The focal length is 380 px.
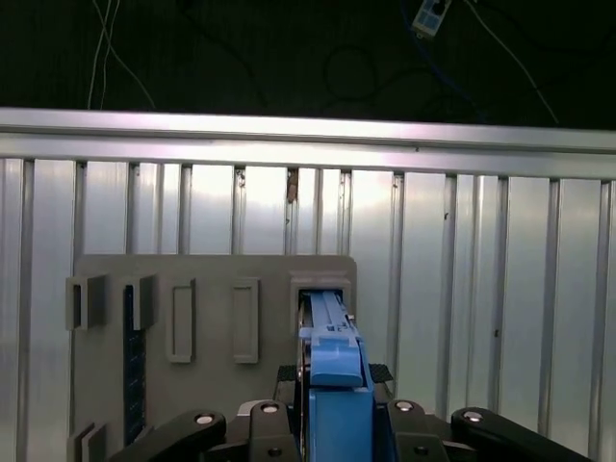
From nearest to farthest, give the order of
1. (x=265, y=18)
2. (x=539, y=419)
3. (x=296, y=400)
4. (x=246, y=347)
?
(x=296, y=400) < (x=246, y=347) < (x=539, y=419) < (x=265, y=18)

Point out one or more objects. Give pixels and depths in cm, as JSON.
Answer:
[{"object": "disk", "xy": [336, 386], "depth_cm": 13.2}]

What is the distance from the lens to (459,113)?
3.702 feet

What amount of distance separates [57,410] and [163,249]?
14.8 centimetres

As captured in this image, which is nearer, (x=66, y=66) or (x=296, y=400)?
(x=296, y=400)

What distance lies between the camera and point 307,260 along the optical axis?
0.920 feet

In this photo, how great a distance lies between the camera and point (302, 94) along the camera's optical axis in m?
1.124

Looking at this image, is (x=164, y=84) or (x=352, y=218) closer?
(x=352, y=218)

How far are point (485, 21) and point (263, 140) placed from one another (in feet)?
3.780

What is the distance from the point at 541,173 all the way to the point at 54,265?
14.79 inches

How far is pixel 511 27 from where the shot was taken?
3.686 feet

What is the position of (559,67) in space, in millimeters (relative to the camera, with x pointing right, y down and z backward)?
(761, -501, -1131)

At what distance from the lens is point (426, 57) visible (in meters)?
1.121

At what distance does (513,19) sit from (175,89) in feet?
3.361

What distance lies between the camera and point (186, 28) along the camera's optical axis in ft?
3.670

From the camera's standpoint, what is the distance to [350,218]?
0.289m

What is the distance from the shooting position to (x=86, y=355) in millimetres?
280

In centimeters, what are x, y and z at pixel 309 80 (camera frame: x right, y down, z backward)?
(1.2, -45.6, -112.2)
